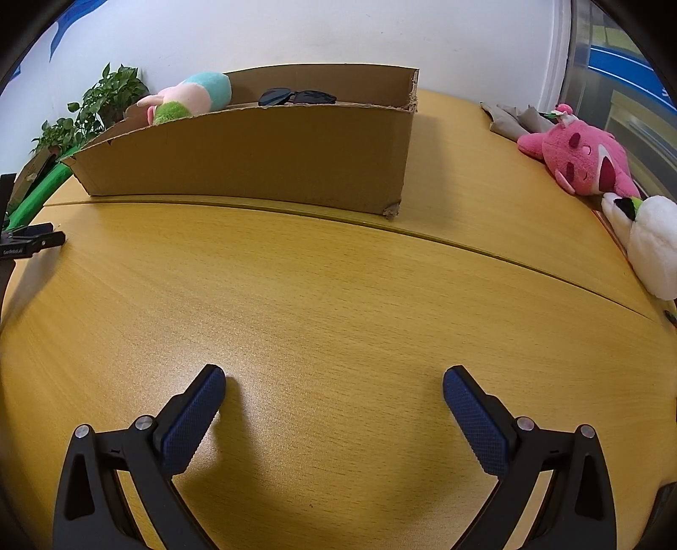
Q1. How far is the spot at pixel (255, 314) away from the spot at pixel (346, 458), in millimetres?
A1. Looks like 77 mm.

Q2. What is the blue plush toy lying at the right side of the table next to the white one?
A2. That plush toy is pink, not blue.

Q3. How far would I have to move to get from the yellow wooden table near (339, 296) to the open brown cardboard box near (262, 157) in a straight line, in millimetres?
A3. Estimated: 104 mm.

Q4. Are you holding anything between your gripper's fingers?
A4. No, the gripper is empty.

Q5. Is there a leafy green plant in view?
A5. Yes, there is a leafy green plant at the upper left.

